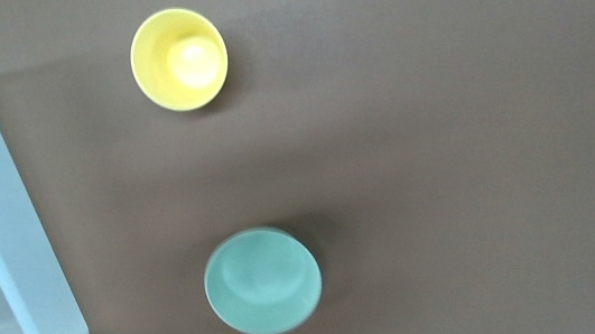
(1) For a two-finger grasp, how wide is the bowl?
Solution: 0.128 m
